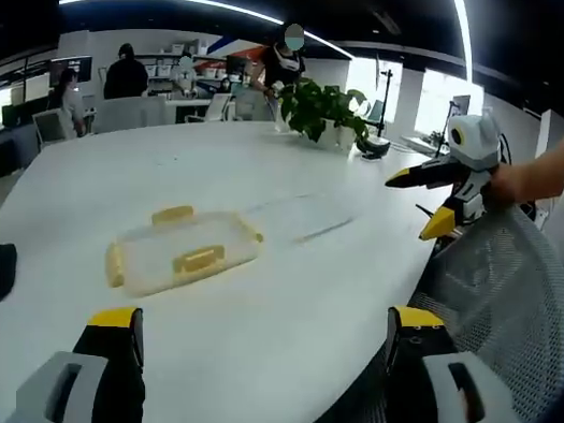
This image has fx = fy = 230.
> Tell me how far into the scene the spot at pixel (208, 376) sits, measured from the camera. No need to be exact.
About 6 inches from the camera.
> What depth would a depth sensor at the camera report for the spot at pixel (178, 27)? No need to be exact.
127 inches, roughly.
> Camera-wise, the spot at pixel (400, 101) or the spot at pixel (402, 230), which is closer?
The spot at pixel (402, 230) sits closer.
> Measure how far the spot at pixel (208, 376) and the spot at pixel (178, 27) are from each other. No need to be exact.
I get 214 inches.
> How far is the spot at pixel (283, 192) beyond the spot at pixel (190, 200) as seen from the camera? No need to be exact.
The spot at pixel (283, 192) is 3 inches farther back.
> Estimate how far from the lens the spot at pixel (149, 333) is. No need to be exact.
6 inches, roughly.
